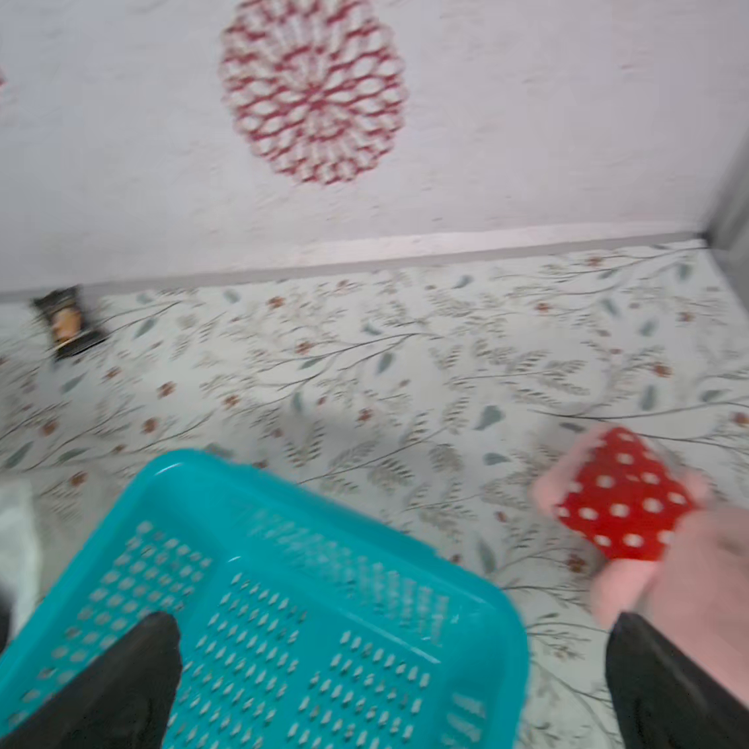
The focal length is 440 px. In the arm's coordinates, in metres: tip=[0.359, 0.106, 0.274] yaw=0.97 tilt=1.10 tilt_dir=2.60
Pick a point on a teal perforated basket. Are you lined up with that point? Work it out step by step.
Teal perforated basket: at (354, 681)
Where the gripper would land if lowered straight down: (436, 709)
Gap right in the picture ~ -0.058 m
Gap up in the picture ~ 0.015 m
Picture right, in the arm's axes = (cos(yaw), sin(yaw)) = (cos(0.97), sin(0.97)) = (0.565, 0.825)
Picture up, in the arm's axes = (-sin(yaw), cos(yaw)) = (-0.825, 0.565)
Move = gap right * picture right + gap up * picture up = -0.058 * (0.565, 0.825) + 0.015 * (-0.825, 0.565) = (-0.045, -0.039) m
Target = tip + move = (0.359, 0.106) + (-0.045, -0.039) = (0.314, 0.067) m
Length of the move = sqrt((-0.045)**2 + (-0.039)**2) = 0.060 m
Lined up (within 0.02 m)? 0.060 >= 0.02, so no
